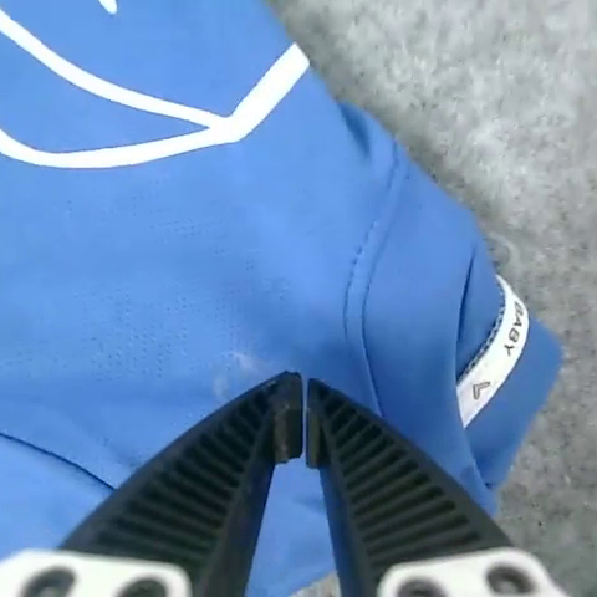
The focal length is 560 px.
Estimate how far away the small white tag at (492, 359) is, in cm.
14.0
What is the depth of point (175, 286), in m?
0.128
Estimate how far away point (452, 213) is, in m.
0.128
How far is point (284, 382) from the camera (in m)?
0.128
